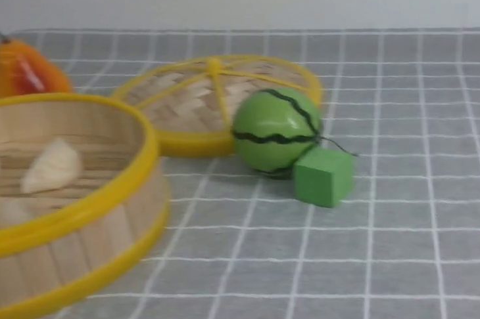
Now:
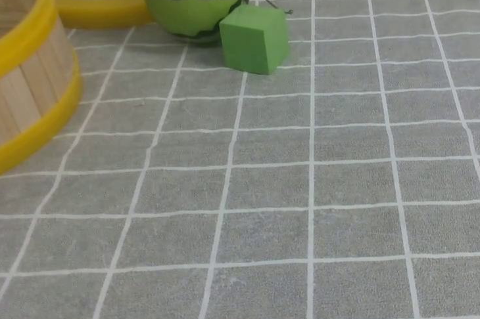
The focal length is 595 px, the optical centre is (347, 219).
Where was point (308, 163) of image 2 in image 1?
[363, 296]
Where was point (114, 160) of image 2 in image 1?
[193, 284]
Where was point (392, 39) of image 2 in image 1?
[445, 179]
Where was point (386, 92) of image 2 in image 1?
[438, 230]
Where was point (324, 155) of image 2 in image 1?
[379, 289]
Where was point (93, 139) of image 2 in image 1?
[175, 263]
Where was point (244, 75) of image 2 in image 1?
[311, 207]
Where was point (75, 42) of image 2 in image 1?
[165, 169]
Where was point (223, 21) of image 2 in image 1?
[298, 163]
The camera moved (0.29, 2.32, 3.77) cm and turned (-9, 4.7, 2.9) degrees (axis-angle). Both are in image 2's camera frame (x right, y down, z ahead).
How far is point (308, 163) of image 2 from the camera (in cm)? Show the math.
In image 1: (363, 296)
Lens distortion: small
Corrected for the turn = (363, 296) rotated by (9, -4.7, -2.9) degrees = (316, 202)
Disparity in y = 202 − 163 = 39 px
Pixels from centre = 202 − 219 = -17 px
Depth = (focal length × move down − pixels from centre × move ahead) ÷ disparity = (595 × 2.32 − (-17) × 3.77) ÷ 39 = (1380.4 − (-64.09)) ÷ 39 = 1444.49 ÷ 39 = 37.0 cm
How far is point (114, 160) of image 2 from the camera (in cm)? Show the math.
In image 1: (193, 284)
Lens distortion: small
Corrected for the turn = (193, 284) rotated by (9, -4.7, -2.9) degrees = (142, 200)
Disparity in y = 200 − 160 = 40 px
Pixels from centre = 200 − 219 = -19 px
Depth = (focal length × move down − pixels from centre × move ahead) ÷ disparity = (595 × 2.32 − (-19) × 3.77) ÷ 40 = (1380.4 − (-71.63)) ÷ 40 = 1452.03 ÷ 40 = 36.3 cm
